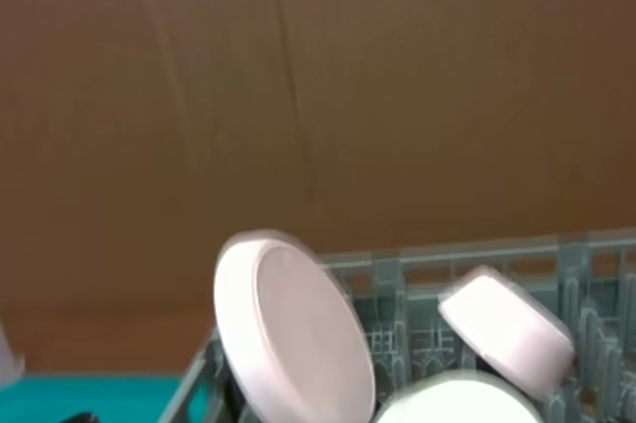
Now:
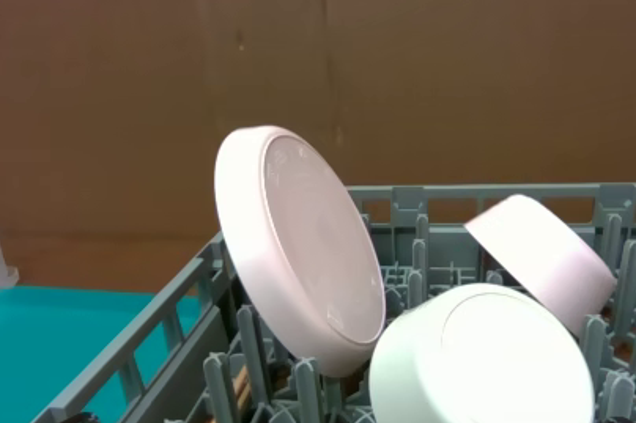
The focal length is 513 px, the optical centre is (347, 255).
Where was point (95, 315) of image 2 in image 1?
[104, 402]
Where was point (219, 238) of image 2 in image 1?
[217, 337]
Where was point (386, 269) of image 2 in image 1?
[372, 336]
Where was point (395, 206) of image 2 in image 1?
[376, 279]
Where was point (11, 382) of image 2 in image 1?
out of view
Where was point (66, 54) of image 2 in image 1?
[54, 150]
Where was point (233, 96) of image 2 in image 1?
[216, 178]
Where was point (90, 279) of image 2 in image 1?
[94, 362]
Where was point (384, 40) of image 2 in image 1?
[352, 119]
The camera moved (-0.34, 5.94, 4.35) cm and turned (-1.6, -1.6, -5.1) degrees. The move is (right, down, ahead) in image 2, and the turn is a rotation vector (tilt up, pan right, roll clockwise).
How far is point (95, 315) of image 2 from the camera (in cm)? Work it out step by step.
Same point in image 1: (104, 402)
Lens distortion: small
Without the rotation = (104, 402) rotated by (1.6, 1.6, 5.1) degrees = (112, 364)
Disparity in y = 364 − 315 = 49 px
Pixels from centre = 364 − 255 = 109 px
Depth = (focal length × move down − pixels from centre × move ahead) / disparity = (513 × 5.94 − 109 × 4.35) / 49 = (3047.22 − 474.15) / 49 = 2573.07 / 49 = 52.5 cm
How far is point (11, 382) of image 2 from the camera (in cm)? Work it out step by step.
Same point in image 1: out of view, so can't triangulate
Depth by eye ≈ 42.5 cm
